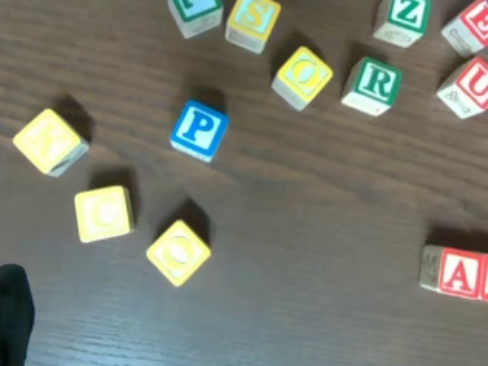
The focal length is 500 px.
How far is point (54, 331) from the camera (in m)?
0.319
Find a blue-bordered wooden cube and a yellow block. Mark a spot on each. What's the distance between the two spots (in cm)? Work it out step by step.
Blue-bordered wooden cube: pixel (201, 125), depth: about 32.8 cm
Yellow block: pixel (178, 254), depth: about 31.1 cm
Offset in the image plane: about 8.0 cm
Depth offset = 32.8 - 31.1 = 1.7 cm
Total distance = sqrt(offset in the image plane^2 + depth offset^2) = sqrt(8.0^2 + 1.7^2) = 8.2 cm
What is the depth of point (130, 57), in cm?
36.1
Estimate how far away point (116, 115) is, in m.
0.351
